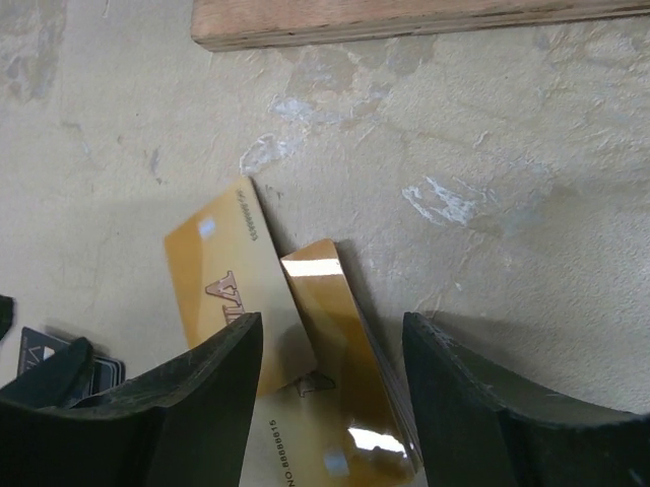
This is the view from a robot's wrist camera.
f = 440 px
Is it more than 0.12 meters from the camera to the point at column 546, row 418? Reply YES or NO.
NO.
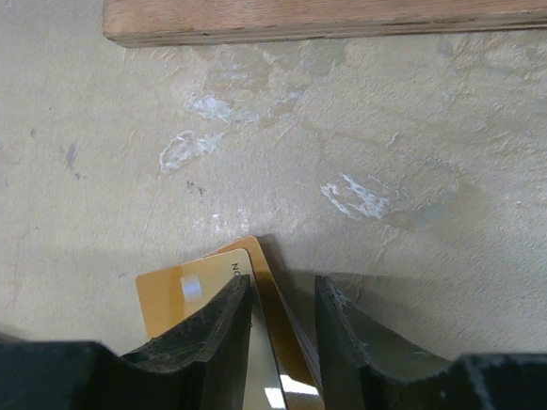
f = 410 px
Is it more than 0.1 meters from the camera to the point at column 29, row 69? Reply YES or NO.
YES.
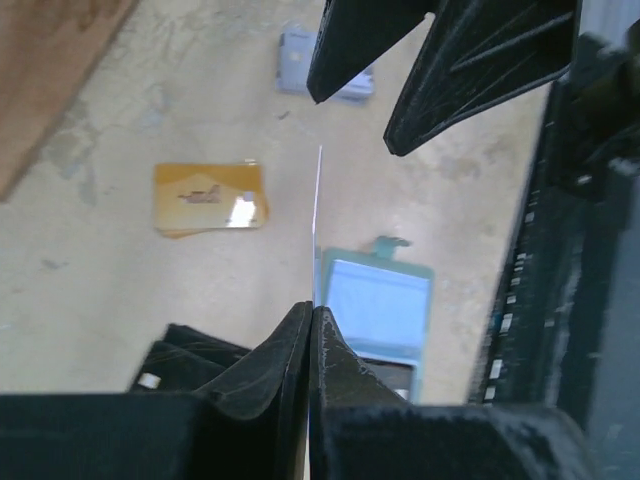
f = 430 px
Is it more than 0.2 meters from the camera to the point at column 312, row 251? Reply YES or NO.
YES.
